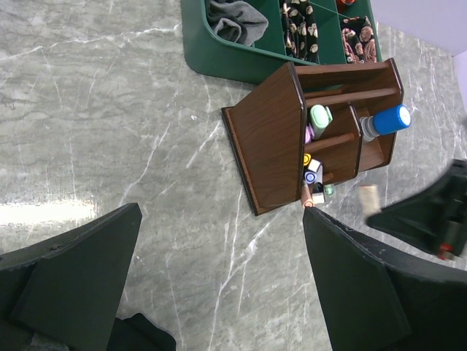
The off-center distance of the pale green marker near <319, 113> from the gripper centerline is 8.7 cm right.
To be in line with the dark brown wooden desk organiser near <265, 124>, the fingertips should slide 4.0 cm right.
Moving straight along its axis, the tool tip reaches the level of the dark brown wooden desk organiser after 16.5 cm.
